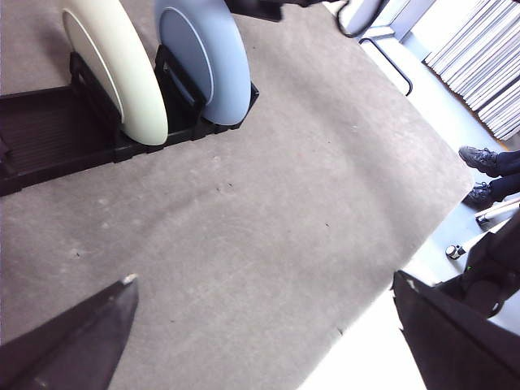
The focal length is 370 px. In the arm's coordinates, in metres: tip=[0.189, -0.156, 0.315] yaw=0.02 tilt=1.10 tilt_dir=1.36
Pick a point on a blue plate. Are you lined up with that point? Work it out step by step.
Blue plate: pixel (207, 57)
Going straight down, the gripper lands: below the picture
Gap right in the picture ~ -0.016 m
Gap up in the picture ~ 0.330 m
Picture right, in the arm's axes = (cos(yaw), sin(yaw)) = (cos(0.02), sin(0.02)) = (1.000, 0.020)
Picture up, in the arm's axes = (-sin(yaw), cos(yaw)) = (-0.020, 1.000)
Move = gap right * picture right + gap up * picture up = -0.016 * (1.000, 0.020) + 0.330 * (-0.020, 1.000) = (-0.023, 0.330) m
Goal = tip + move = (0.189, -0.156) + (-0.023, 0.330) = (0.166, 0.174) m
Length of the move = sqrt((-0.023)**2 + 0.330**2) = 0.331 m
Lined up (within 0.02 m)? 0.331 >= 0.02, so no
